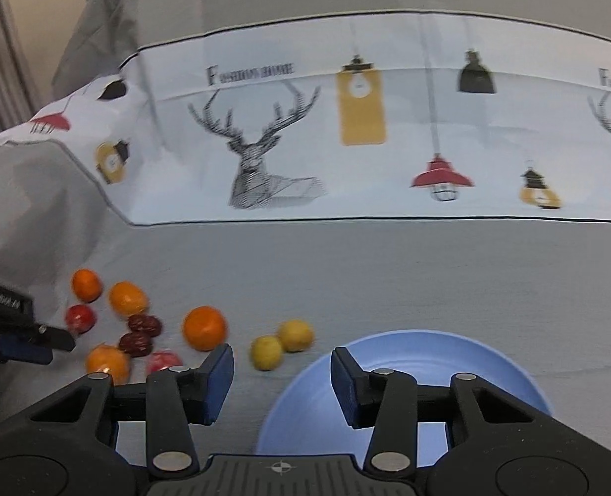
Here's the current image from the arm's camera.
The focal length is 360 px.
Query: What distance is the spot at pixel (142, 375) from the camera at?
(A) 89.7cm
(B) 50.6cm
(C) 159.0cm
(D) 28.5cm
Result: D
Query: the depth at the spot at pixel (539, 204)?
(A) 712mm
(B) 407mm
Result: B
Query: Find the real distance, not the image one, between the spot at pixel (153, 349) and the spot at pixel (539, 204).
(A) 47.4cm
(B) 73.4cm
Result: A
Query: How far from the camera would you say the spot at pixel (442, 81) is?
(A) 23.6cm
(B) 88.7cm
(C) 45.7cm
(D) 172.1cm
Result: C
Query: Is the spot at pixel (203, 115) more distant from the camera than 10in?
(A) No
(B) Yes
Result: B
